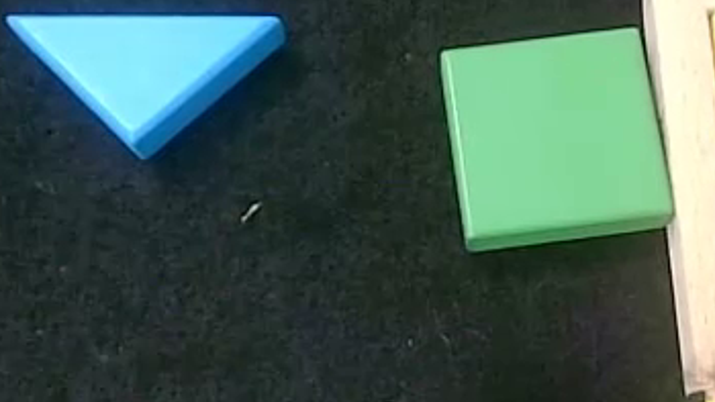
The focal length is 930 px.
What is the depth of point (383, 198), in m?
0.162
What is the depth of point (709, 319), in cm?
15.2
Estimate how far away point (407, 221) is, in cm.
16.1
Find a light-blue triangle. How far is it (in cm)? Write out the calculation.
Position in the image: (146, 66)
Endpoints: (145, 15), (145, 158)
Span in pixels = 158 - 15 = 143 px
Actual span ≈ 2.5 cm
Distance = focal length · actual span / span in pixels = 930 · 2.5 / 143 = 16.3 cm
